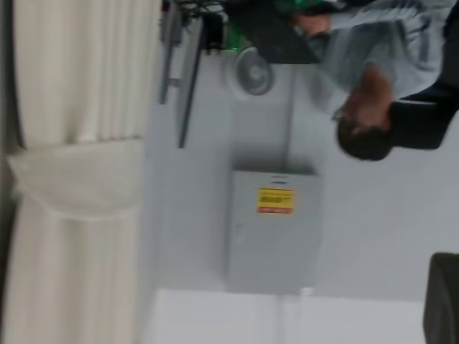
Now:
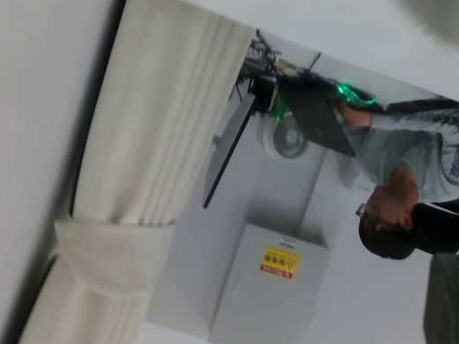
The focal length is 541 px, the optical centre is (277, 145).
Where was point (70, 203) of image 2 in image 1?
[17, 134]
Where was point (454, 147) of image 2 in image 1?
[417, 31]
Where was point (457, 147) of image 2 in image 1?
[420, 31]
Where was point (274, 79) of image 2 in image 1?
[219, 8]
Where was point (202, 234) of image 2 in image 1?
[193, 193]
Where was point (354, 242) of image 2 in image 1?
[342, 163]
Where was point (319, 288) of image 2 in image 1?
[319, 216]
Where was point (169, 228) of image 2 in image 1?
[135, 142]
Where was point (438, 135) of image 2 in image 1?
[399, 22]
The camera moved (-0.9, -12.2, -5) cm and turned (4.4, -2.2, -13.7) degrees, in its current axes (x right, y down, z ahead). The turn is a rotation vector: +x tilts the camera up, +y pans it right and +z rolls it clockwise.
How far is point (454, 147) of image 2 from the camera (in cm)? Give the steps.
Same point in image 1: (417, 31)
Lens distortion: small
With the camera's turn undone = (417, 31) rotated by (-4.4, 2.2, 13.7) degrees = (456, 111)
Shift in y = 111 - 147 = -36 px
Pixels from centre = 111 - 145 = -34 px
Depth = (focal length × move down - pixels from centre × move ahead) / shift = (541 × (-12.2) - (-34) × (-5)) / (-36) = (-6600.2 - 170) / (-36) = -6770.2 / (-36) = 188.1 cm
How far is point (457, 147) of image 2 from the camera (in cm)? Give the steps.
Same point in image 1: (420, 31)
Lens distortion: small
With the camera's turn undone = (420, 31) rotated by (-4.4, 2.2, 13.7) degrees = (459, 112)
Shift in y = 112 - 147 = -35 px
Pixels from centre = 112 - 145 = -33 px
Depth = (focal length × move down - pixels from centre × move ahead) / shift = (541 × (-12.2) - (-33) × (-5)) / (-35) = (-6600.2 - 165) / (-35) = -6765.2 / (-35) = 193.3 cm
